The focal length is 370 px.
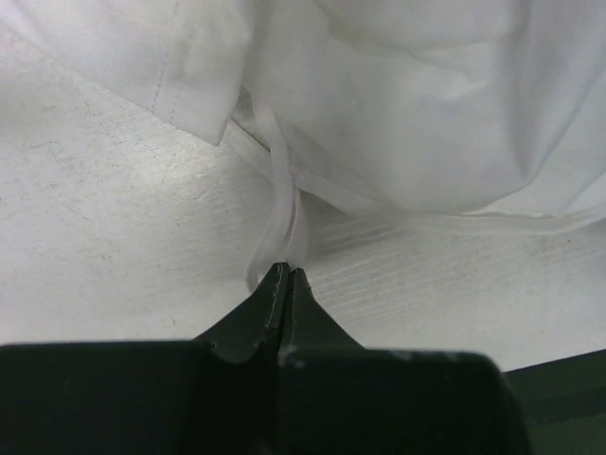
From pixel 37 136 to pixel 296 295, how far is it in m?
0.11

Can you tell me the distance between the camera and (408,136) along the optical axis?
128 mm

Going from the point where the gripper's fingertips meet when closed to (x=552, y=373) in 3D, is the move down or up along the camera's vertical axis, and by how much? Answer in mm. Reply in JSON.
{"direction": "down", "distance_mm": 68}

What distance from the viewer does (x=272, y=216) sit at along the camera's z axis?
0.15 metres

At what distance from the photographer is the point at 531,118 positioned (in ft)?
0.41

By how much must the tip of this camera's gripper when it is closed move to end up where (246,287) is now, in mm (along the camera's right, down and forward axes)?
(-20, 8, 20)

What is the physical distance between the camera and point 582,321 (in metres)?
0.20

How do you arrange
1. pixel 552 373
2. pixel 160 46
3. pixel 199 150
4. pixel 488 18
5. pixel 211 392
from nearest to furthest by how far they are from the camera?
pixel 211 392, pixel 160 46, pixel 488 18, pixel 199 150, pixel 552 373

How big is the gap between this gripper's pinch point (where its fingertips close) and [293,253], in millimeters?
13

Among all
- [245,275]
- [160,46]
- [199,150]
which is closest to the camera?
[160,46]

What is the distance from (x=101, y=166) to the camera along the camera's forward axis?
13.5cm

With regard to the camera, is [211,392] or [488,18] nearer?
[211,392]

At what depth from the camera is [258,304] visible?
0.10 metres

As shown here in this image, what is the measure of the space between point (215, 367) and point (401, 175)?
4.34 inches

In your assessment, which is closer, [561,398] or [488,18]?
[488,18]

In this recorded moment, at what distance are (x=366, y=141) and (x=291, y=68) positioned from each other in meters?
0.04

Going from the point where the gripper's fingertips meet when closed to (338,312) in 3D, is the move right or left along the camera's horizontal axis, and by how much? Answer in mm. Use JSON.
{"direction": "right", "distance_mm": 23}

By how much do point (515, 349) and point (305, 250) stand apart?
0.14 metres

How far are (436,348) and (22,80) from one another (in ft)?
0.70

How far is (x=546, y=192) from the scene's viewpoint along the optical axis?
14.5 cm

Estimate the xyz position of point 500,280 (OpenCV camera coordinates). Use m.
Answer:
(0.096, 0.023, 0.178)

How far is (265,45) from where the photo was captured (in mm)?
112

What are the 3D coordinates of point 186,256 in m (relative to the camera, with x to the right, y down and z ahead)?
(-0.049, 0.010, 0.158)

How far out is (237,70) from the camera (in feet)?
0.30

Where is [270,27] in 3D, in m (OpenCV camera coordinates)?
(-0.009, -0.060, 0.109)

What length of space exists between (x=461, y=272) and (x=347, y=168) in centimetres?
8.0
